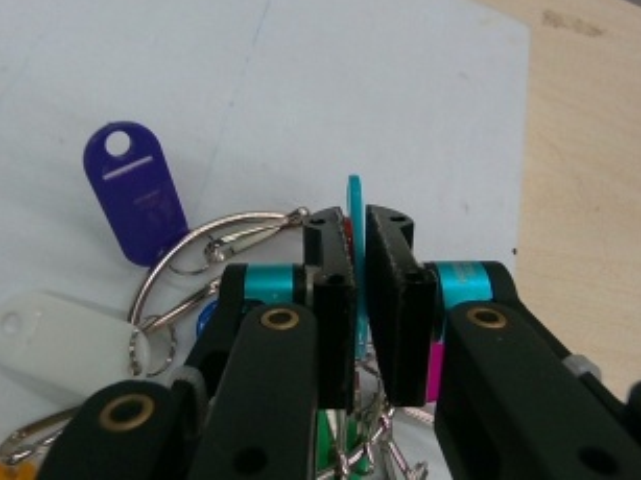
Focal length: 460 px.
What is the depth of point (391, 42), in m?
0.202
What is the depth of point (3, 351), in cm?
12.5
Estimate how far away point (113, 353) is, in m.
0.126
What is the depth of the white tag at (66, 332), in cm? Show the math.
True size ≈ 2.2 cm
Endpoints: (48, 382), (77, 304)
Size in the image = √((77 - 48)² + (382 - 304)²) = 83 px
Distance = focal length × true size / size in the image = 460 × 2.2 / 83 = 12.2 cm
